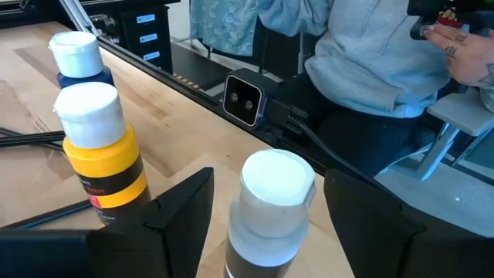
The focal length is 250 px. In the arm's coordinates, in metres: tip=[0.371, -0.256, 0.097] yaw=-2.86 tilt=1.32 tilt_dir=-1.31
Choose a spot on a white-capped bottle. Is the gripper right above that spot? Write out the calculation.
White-capped bottle: pixel (268, 208)
Spot straight below the gripper: (271, 184)
Error right in the image ~ -0.004 m
Error up in the image ~ -0.024 m
Image right, in the arm's axes = (cos(yaw), sin(yaw)) = (cos(-2.86), sin(-2.86)) = (-0.961, -0.278)
Image up, in the arm's axes = (-sin(yaw), cos(yaw)) = (0.278, -0.961)
Move = error right * image right + error up * image up = -0.004 * (-0.961, -0.278) + (-0.024) * (0.278, -0.961) = (-0.003, 0.024) m
Goal = tip + move = (0.371, -0.256) + (-0.003, 0.024) = (0.368, -0.232) m
Length of the move = sqrt((-0.003)**2 + 0.024**2) = 0.024 m
Lined up (within 0.02 m)? 0.024 >= 0.02, so no
